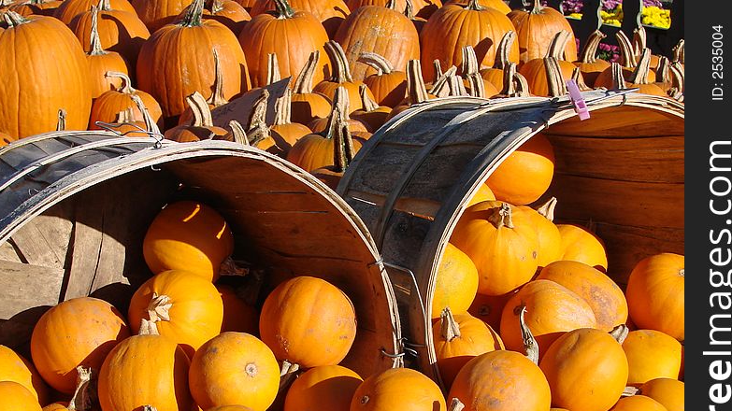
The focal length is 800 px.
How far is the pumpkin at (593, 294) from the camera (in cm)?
270.3
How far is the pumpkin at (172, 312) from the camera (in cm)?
230.3
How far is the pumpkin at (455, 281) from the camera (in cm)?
247.3
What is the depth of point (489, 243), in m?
2.641
